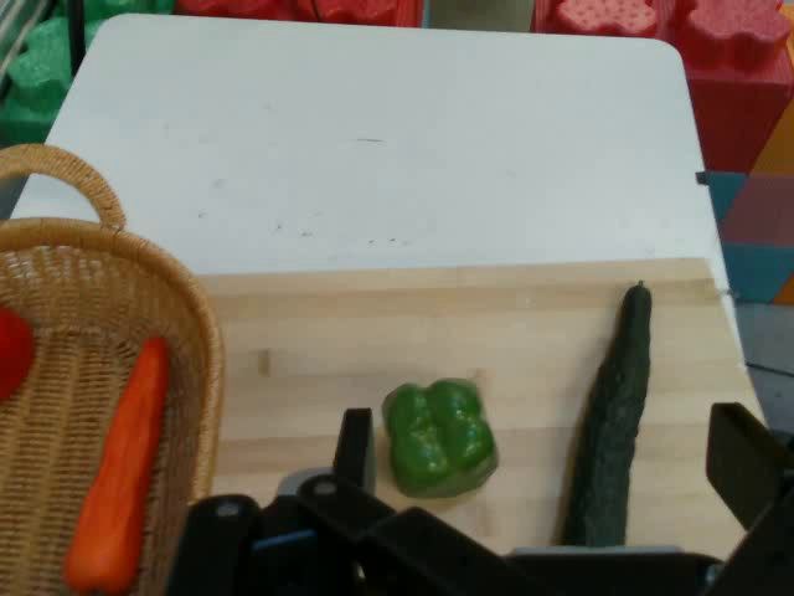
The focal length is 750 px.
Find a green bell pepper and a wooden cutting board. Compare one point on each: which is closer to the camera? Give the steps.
Green bell pepper: at (437, 437), depth ≈ 41.5 cm
Wooden cutting board: at (371, 334), depth ≈ 53.4 cm
Depths: 41.5 < 53.4
Answer: green bell pepper
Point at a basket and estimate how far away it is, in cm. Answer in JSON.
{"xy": [187, 324], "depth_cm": 48.9}
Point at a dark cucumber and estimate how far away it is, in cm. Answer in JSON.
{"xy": [611, 427], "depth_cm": 47.6}
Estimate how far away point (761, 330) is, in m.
1.41
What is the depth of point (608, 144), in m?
0.65
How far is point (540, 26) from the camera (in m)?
1.01
